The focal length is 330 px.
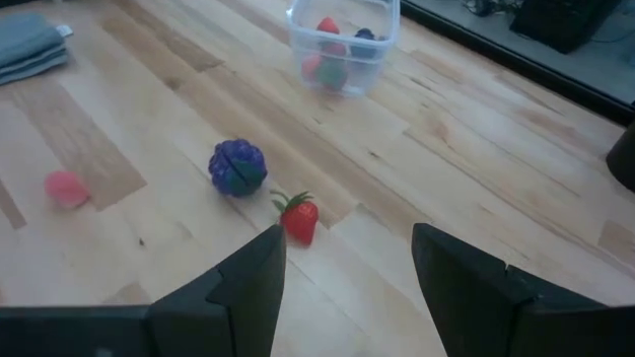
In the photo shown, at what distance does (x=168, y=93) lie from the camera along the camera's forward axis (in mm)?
383

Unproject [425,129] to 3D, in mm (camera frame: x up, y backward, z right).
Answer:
(58, -392, 129)

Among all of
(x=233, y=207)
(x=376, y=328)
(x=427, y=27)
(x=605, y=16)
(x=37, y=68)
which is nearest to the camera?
(x=376, y=328)

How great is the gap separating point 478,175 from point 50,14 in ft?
1.972

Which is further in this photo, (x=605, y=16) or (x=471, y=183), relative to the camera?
(x=605, y=16)

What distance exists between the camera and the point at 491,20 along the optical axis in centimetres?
269.8

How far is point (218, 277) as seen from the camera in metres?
0.069

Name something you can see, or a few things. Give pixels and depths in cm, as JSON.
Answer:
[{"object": "grapes", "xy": [237, 166], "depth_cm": 27.1}]

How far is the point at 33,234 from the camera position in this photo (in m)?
0.260

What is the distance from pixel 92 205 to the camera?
0.282 metres

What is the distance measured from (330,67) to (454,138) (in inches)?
6.61

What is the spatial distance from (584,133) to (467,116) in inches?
6.17

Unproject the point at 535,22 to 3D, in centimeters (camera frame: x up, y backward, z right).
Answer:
(118.6, -248.3, 165.8)

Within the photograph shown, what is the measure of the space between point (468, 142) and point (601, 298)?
192 millimetres

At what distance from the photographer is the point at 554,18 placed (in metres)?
2.380

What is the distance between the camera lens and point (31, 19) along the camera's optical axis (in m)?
0.409

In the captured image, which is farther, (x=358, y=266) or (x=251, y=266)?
(x=358, y=266)

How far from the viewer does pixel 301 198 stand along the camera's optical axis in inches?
10.87
